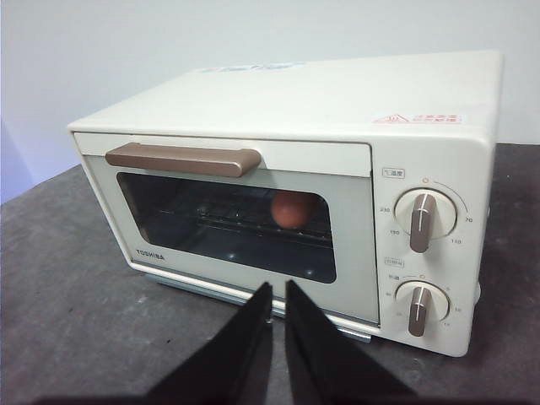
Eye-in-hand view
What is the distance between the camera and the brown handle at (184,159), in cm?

Approx. 27.3 cm

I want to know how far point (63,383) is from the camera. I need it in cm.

Approx. 35.3 cm

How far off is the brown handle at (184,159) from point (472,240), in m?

Approx. 0.197 m

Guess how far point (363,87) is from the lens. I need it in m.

Approx. 0.310 m

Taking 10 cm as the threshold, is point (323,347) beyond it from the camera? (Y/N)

N

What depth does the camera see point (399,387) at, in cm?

Approx. 6.8 cm

